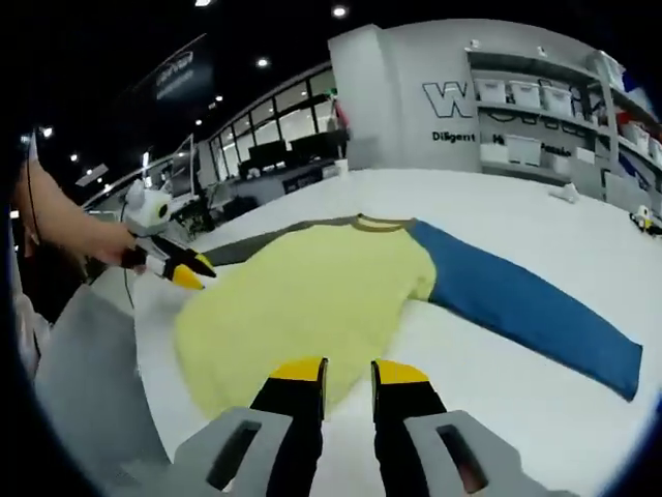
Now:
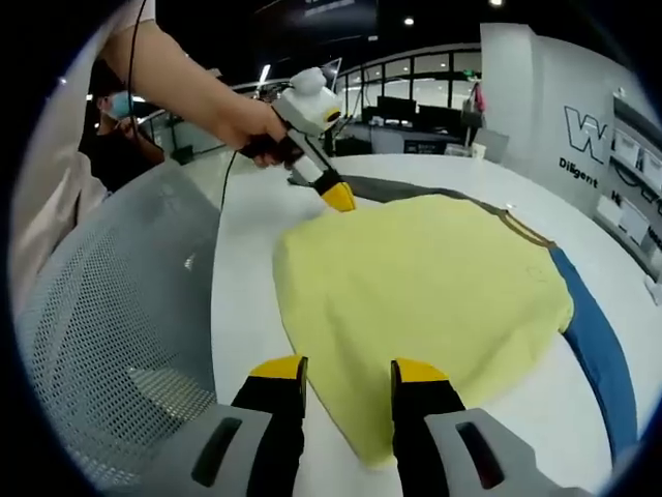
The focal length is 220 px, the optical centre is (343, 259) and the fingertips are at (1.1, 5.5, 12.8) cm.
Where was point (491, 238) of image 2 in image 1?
[347, 247]
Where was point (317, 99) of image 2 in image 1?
[144, 207]
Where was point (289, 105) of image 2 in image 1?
[129, 219]
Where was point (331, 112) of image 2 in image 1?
[158, 209]
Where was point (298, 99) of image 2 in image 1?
[133, 212]
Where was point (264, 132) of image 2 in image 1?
[125, 246]
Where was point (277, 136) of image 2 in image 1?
[133, 246]
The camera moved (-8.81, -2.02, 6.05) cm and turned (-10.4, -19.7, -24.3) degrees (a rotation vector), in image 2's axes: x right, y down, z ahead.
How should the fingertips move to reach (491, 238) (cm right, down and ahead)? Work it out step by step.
Same point in image 1: (347, 247)
Lens distortion: too large to triangulate
Estimated depth ≈ 26.8 cm
Right of the camera ≈ 21.7 cm
Down from the camera ≈ -3.0 cm
From the fingertips = (right, down, depth) - fingertips = (21.7, -3.0, 26.8) - (1.1, 5.5, 12.8) = (20.6, -8.5, 14.0) cm
Between the fingers? no
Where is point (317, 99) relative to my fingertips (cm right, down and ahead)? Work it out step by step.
Same point in image 1: (144, 207)
Lens distortion: too large to triangulate
Estimated depth ≈ 21.1 cm
Right of the camera ≈ -3.1 cm
Down from the camera ≈ -19.1 cm
From the fingertips = (right, down, depth) - fingertips = (-3.1, -19.1, 21.1) - (1.1, 5.5, 12.8) = (-4.2, -24.6, 8.3) cm
Between the fingers? no
